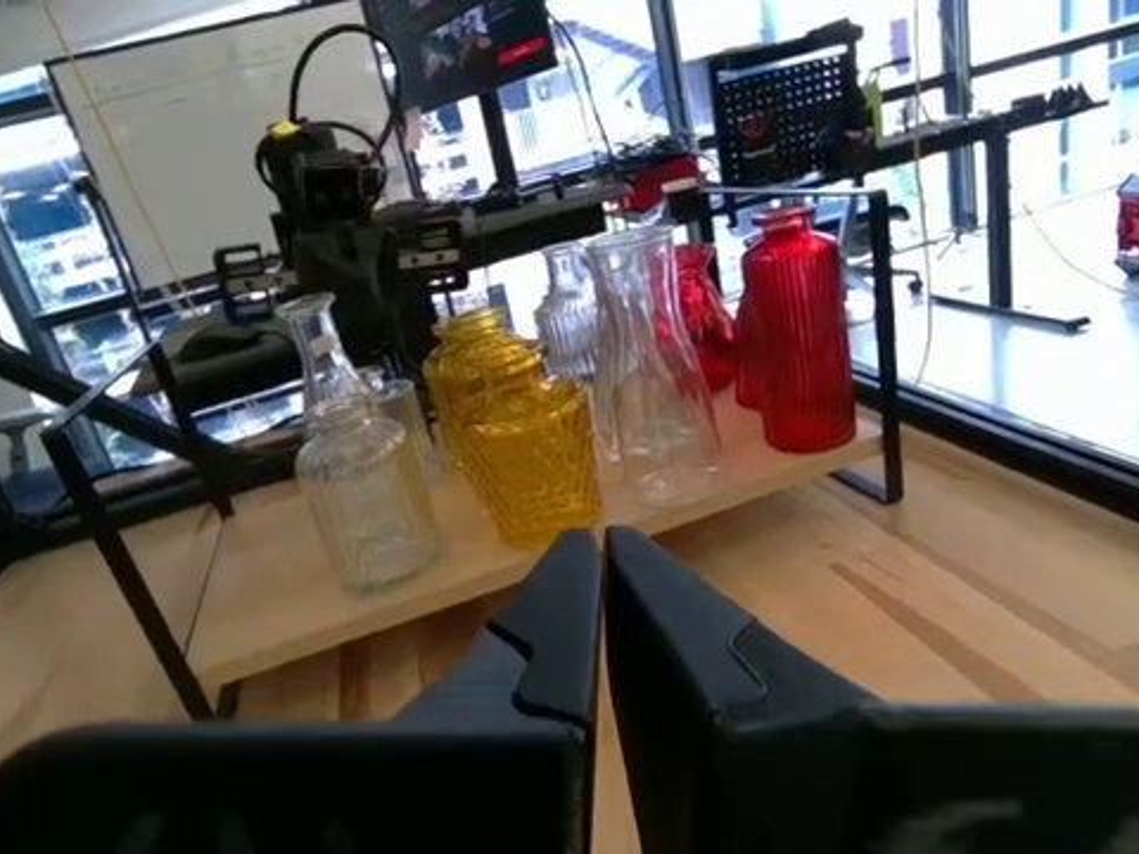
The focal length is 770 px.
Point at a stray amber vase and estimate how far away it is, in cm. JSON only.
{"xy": [527, 454], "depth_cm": 40.0}
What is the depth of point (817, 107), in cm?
241.7
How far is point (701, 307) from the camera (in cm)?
54.9
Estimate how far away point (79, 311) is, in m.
2.99
